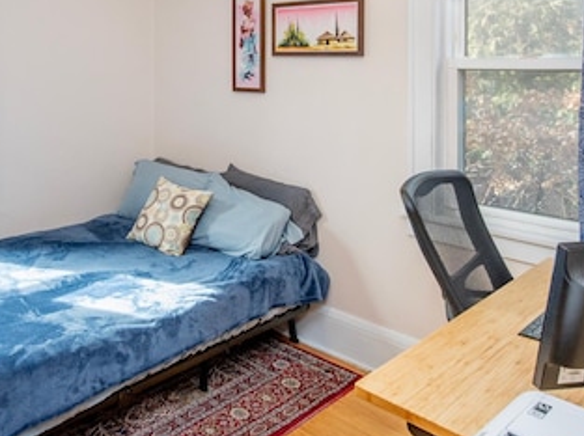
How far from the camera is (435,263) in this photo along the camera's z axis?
191 cm

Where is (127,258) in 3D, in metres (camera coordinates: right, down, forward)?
(-0.82, 0.20, 3.06)

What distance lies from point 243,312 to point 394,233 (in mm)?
789

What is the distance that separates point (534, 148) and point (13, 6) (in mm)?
2693

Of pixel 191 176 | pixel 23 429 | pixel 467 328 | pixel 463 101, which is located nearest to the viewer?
pixel 467 328

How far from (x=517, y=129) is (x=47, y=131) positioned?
2.47 m

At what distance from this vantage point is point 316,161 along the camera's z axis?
128 inches

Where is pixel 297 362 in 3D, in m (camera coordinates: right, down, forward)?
(0.01, 0.69, 3.19)

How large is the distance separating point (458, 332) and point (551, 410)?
0.51 meters

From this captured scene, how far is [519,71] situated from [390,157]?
0.65m

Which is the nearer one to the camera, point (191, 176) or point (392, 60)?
point (392, 60)

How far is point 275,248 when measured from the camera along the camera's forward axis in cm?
311

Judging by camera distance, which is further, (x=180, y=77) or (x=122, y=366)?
(x=180, y=77)

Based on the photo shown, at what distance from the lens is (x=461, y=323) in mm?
1787

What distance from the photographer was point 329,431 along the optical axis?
2.65 m

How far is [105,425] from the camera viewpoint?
2549 mm

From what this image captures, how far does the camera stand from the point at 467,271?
2109mm

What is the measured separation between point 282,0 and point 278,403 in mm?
1963

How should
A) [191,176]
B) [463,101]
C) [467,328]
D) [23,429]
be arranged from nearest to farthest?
1. [467,328]
2. [23,429]
3. [463,101]
4. [191,176]

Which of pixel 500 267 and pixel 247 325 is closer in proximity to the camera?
pixel 500 267

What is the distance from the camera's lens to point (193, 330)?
102 inches

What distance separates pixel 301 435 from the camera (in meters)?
2.61

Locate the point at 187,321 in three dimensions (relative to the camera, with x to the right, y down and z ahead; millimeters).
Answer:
(-430, 411, 2568)
